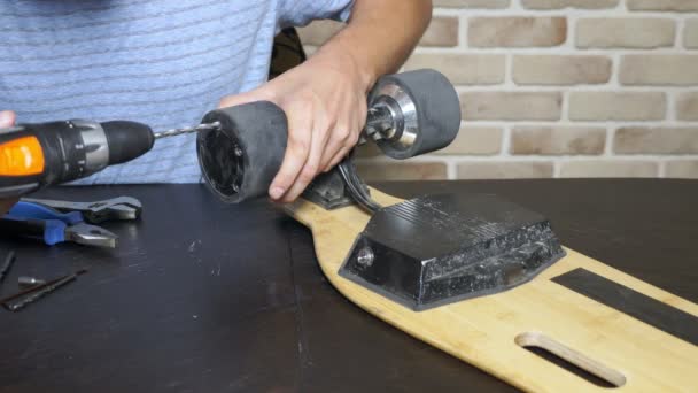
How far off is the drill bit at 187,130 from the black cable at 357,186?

219 millimetres

